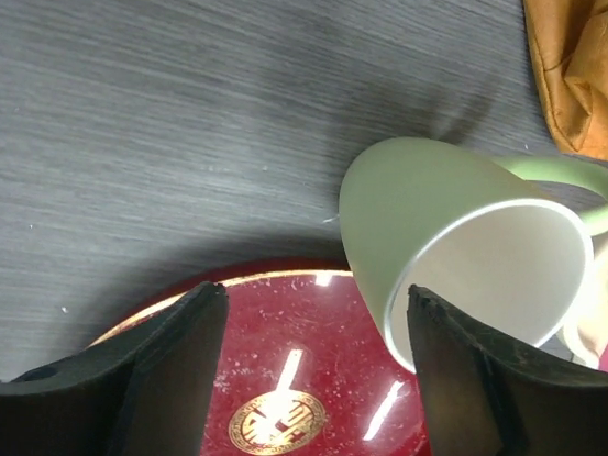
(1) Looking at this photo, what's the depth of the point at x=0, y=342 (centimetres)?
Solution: About 23.9 cm
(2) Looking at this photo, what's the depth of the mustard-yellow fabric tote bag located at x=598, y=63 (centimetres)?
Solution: About 18.8 cm
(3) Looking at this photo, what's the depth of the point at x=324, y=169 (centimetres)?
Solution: About 22.6 cm
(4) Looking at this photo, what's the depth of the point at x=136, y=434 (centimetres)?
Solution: About 7.7 cm
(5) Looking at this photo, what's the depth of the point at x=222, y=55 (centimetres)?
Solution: About 19.2 cm
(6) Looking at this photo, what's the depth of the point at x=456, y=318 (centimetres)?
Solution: About 10.7 cm
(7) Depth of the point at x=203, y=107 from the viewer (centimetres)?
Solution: About 20.1 cm
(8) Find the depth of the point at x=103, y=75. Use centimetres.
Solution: About 18.7 cm
